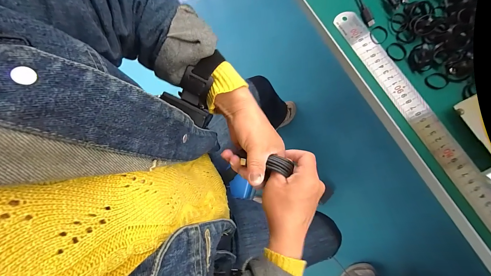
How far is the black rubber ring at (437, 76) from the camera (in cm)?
29.7
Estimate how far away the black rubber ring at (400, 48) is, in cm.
31.1
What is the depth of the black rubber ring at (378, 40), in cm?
31.6
